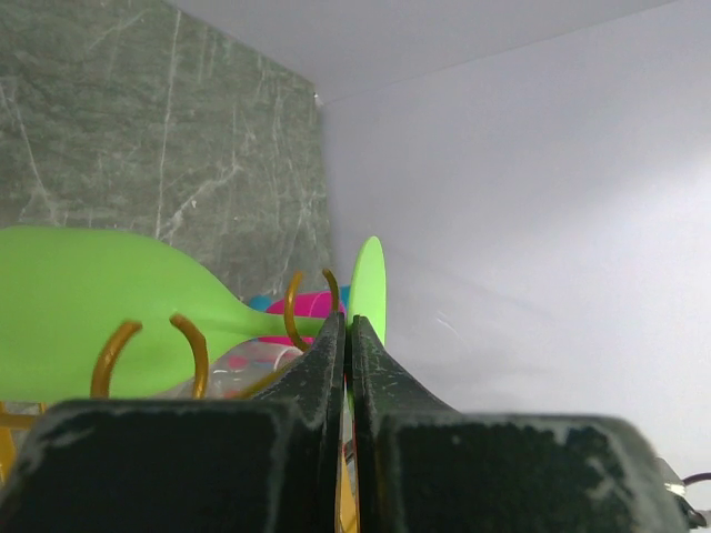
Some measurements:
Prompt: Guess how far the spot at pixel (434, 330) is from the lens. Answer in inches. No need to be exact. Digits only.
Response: 32

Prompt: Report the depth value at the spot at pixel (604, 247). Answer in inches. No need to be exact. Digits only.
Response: 27

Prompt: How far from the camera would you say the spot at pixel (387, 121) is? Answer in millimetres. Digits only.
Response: 837

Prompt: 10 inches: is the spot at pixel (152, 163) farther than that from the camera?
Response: Yes.

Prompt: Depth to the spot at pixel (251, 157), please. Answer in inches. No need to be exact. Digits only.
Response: 26

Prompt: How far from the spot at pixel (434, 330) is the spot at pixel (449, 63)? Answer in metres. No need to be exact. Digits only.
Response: 0.48

